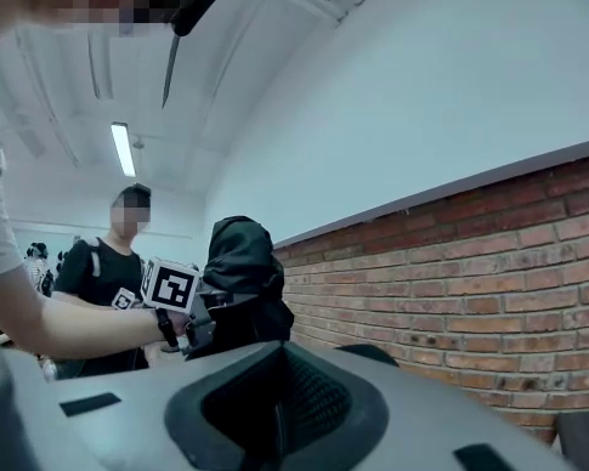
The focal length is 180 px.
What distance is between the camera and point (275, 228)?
3.591 ft

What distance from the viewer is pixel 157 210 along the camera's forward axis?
2.655m

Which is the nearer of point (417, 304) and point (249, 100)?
point (417, 304)

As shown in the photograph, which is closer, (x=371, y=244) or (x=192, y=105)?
(x=371, y=244)

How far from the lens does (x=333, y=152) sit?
77.7cm

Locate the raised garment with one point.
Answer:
(241, 277)

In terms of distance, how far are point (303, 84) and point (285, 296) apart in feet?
4.662

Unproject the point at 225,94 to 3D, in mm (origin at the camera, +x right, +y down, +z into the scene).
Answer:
(-696, -1468, 1565)

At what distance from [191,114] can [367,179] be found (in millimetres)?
2138

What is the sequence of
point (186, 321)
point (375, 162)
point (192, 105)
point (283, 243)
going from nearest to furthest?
point (186, 321) < point (375, 162) < point (283, 243) < point (192, 105)

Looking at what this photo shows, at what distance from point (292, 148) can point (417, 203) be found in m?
0.777

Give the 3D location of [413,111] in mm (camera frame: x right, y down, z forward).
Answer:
(396, -416, 490)

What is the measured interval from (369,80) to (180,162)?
2.706 meters

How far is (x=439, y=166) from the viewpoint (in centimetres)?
43.1

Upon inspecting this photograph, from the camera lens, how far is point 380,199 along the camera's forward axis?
57.8 cm

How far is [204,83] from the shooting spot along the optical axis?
140.9cm

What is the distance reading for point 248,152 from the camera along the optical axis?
166.0 centimetres

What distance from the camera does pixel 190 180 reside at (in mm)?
2801
